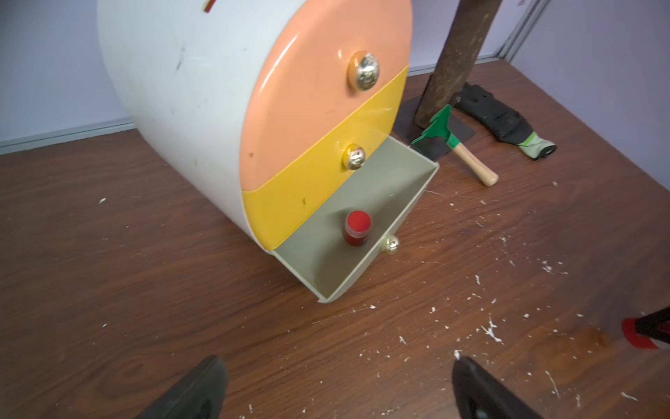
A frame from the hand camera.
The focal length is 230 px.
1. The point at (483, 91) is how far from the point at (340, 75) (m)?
Around 0.55m
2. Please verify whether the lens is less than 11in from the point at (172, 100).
Yes
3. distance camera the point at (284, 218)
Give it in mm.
Around 201mm
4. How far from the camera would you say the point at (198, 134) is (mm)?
Around 150mm
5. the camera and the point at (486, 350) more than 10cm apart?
Yes
